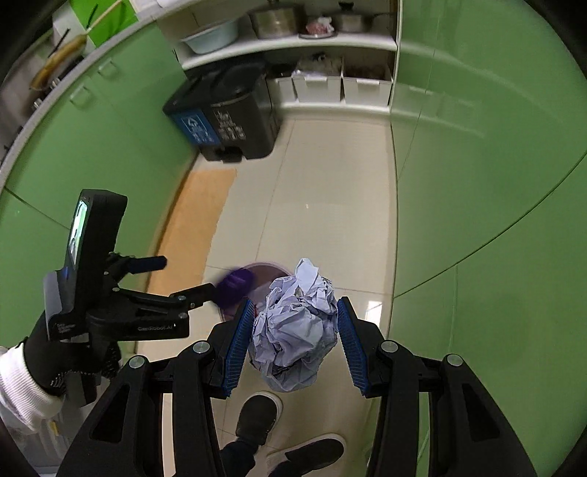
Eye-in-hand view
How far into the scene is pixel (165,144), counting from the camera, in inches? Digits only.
30.2
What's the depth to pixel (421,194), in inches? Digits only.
17.1
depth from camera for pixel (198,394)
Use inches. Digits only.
2.0
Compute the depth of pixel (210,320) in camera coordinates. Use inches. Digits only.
28.4
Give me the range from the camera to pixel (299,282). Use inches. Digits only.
4.6
